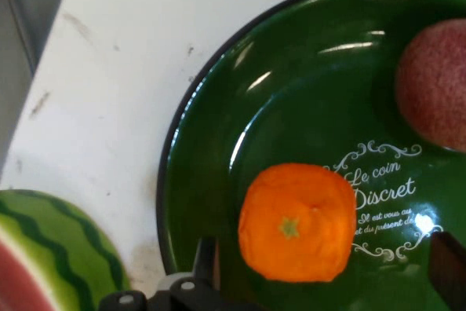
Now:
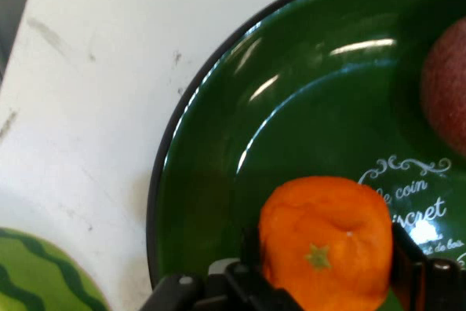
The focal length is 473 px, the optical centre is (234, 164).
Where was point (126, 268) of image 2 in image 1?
[138, 229]
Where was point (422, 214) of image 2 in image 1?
[394, 191]
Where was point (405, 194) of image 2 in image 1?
[380, 174]
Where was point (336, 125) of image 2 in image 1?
[323, 113]
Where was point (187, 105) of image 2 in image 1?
[195, 90]
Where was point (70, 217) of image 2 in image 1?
[91, 184]
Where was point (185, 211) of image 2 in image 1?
[190, 182]
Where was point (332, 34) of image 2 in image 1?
[322, 33]
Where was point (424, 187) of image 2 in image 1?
[397, 168]
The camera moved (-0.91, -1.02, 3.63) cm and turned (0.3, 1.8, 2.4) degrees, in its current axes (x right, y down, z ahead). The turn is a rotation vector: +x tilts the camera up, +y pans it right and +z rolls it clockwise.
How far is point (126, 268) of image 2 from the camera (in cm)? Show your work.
Match in image 1: (138, 229)
Lens distortion: small
With the camera's turn undone = (138, 229) rotated by (-0.3, -1.8, -2.4) degrees = (125, 236)
Disparity in y = 236 - 268 = -32 px
Pixels from centre = 236 - 164 = 72 px
Depth = (focal length * move down - pixels from centre * move ahead) / disparity = (473 * (-1.02) - 72 * 3.63) / (-32) = (-482.46 - 261.36) / (-32) = -743.82 / (-32) = 23.2 cm
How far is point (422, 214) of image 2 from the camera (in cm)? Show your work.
Match in image 1: (394, 191)
Lens distortion: small
With the camera's turn undone = (394, 191) rotated by (-0.3, -1.8, -2.4) degrees = (379, 187)
Disparity in x = 379 - 422 = -43 px
Pixels from centre = 379 - 234 = 145 px
Depth = (focal length * move right - pixels from centre * move ahead) / disparity = (473 * (-0.91) - 145 * 3.63) / (-43) = (-430.43 - 526.35) / (-43) = -956.78 / (-43) = 22.3 cm
